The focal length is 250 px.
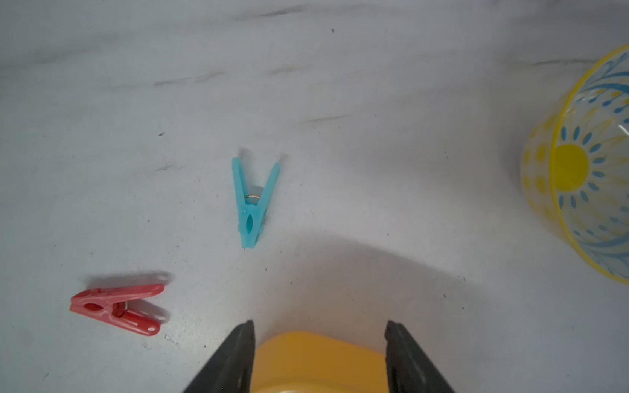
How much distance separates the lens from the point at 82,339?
0.180 m

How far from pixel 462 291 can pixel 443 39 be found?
17.2cm

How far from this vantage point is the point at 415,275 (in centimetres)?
18.5

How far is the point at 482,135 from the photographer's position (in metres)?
0.180

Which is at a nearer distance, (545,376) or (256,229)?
(256,229)

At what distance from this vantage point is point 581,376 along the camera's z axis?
194 millimetres

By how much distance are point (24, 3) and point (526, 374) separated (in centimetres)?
42.9

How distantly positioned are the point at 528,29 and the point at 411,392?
233 mm

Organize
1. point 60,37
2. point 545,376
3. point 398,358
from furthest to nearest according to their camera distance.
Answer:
1. point 545,376
2. point 60,37
3. point 398,358

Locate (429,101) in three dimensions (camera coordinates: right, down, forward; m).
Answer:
(0.082, -0.063, 0.178)

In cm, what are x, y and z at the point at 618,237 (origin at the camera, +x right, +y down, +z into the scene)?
(19.6, 2.4, 15.7)

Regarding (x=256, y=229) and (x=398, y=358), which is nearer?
(x=398, y=358)

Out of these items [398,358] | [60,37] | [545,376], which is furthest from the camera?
[545,376]

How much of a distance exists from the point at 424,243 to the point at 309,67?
0.143 metres

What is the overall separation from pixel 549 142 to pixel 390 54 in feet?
0.352

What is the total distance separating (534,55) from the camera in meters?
0.179

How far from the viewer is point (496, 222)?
18.4 centimetres

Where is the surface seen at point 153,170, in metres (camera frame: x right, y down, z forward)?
(-0.109, -0.016, 0.175)

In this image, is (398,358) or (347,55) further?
(347,55)

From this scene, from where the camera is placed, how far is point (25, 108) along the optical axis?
0.170 meters

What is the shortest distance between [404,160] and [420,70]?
0.197ft

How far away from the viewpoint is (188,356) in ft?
0.600

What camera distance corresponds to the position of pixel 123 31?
0.170 meters
